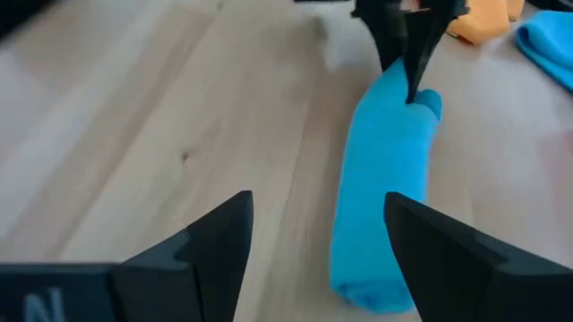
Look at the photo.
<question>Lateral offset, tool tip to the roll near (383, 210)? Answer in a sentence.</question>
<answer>Measured sideways from the fingers, the position of the roll near (383, 210) is 21 millimeters right.</answer>
